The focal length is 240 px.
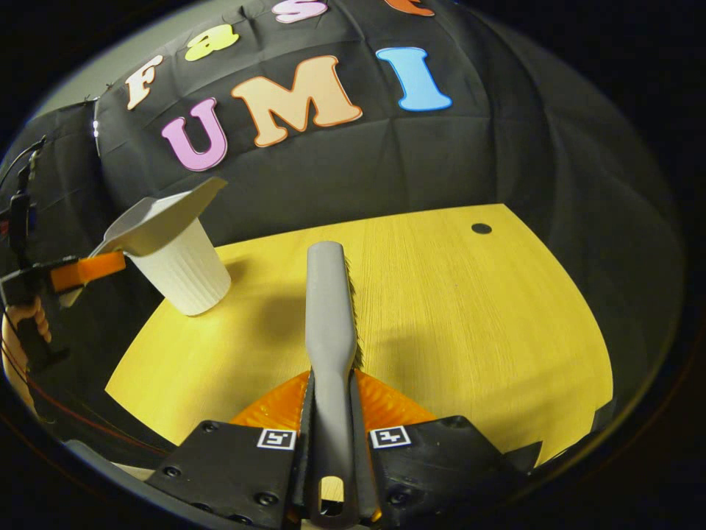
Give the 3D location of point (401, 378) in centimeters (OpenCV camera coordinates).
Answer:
(7.6, 18.9, 31.0)

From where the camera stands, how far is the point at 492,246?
20.95 inches

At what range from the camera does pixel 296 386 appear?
0.357ft

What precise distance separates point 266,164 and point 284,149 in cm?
9.7

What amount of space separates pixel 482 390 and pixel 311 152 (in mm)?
896

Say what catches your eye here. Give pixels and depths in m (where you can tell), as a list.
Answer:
- bin (182, 276)
- grey small broom (328, 295)
- dustpan (159, 217)
- yellow wooden table (447, 309): 0.403 m

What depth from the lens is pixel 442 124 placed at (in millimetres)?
672

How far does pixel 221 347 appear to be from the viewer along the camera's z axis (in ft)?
1.39

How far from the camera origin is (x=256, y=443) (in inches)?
2.02

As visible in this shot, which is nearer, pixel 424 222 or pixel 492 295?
pixel 492 295

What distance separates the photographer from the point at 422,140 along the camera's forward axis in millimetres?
719

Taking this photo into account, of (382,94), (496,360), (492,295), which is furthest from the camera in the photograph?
(382,94)

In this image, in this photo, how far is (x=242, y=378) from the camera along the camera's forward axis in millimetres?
349

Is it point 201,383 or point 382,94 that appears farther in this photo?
point 382,94

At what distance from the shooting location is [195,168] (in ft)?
2.53

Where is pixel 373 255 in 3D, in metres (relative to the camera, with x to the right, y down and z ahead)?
(0.054, -0.027, 0.603)

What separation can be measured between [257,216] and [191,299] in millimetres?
512

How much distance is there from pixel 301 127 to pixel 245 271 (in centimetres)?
60.3
